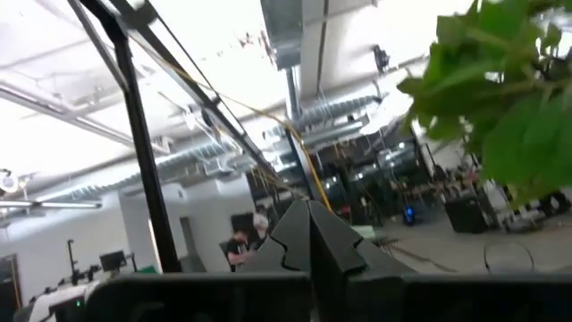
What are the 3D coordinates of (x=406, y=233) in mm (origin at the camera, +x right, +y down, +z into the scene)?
(2329, 1330, 5520)

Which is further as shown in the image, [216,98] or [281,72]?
[281,72]

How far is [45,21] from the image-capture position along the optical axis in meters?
2.448

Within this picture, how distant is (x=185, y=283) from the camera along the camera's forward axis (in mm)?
35

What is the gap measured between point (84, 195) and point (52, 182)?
0.519 metres

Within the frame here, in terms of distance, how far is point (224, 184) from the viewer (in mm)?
5196

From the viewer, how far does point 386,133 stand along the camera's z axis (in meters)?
5.873

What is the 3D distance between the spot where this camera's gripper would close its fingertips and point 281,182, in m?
5.201

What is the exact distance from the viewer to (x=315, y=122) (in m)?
5.497

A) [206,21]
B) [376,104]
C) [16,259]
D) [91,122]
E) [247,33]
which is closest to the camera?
[206,21]

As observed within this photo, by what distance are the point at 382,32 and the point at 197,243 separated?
14.112ft

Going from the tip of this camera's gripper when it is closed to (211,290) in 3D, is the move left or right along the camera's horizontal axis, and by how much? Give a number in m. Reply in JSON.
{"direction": "left", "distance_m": 0.019}

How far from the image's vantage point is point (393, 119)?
230.83 inches

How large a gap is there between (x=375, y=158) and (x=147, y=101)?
4.174 meters

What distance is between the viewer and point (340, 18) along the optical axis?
3.415 metres

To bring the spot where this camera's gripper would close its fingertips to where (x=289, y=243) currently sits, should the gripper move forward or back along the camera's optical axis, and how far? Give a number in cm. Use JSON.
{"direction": "back", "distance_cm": 3.8}

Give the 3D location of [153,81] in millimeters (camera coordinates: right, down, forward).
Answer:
(-1568, -975, 3460)

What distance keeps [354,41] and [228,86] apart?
5.878 ft

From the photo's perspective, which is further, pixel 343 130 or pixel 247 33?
pixel 343 130

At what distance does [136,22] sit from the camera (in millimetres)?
1569

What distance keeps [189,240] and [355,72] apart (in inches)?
153.14

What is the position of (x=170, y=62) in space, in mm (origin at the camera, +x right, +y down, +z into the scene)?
(-811, -719, 2056)

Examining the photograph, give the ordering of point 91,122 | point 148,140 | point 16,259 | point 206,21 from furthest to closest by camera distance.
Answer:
1. point 16,259
2. point 91,122
3. point 206,21
4. point 148,140

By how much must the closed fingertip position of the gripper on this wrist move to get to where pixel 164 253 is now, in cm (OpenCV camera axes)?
(-31.2, 20.9, 62.0)

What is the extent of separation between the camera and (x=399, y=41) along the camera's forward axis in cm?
412.7

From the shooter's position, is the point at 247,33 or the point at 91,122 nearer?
the point at 247,33

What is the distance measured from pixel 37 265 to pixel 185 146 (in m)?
2.790
